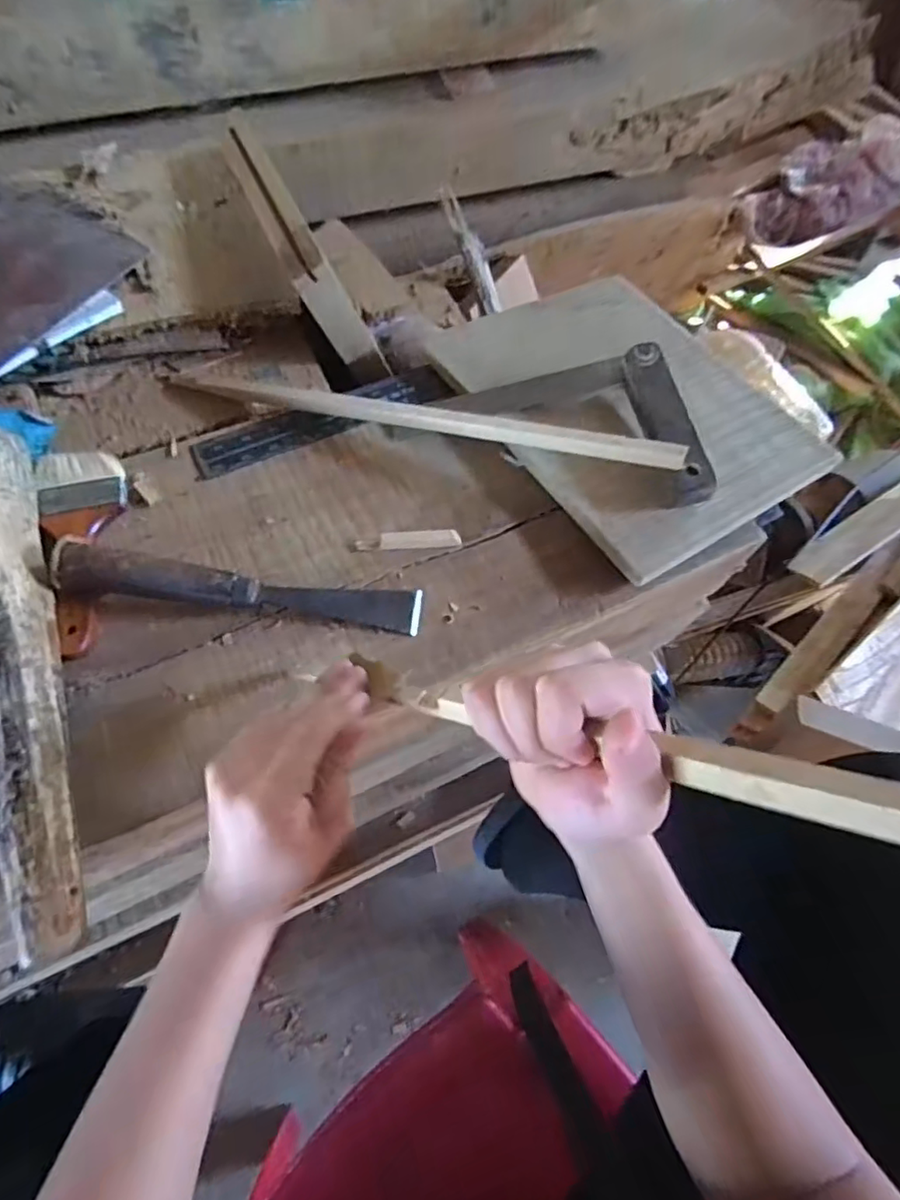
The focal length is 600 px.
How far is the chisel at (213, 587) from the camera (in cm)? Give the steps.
Opposite edges: (49, 565), (419, 622)
Real size ≈ 26.9 cm
Size in pixels = sqrt((419 - 49)^2 + (622 - 565)^2) = 374 px
Distance = focal length * real size / size in pixels = 600 * 26.9 / 374 = 43.2 cm
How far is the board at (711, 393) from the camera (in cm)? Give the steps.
Opposite edges: (431, 346), (839, 459)
Real size ≈ 38.1 cm
Size in pixels = sqrt((839 - 431)^2 + (459 - 346)^2) = 423 px
Distance = focal length * real size / size in pixels = 600 * 38.1 / 423 = 54.0 cm
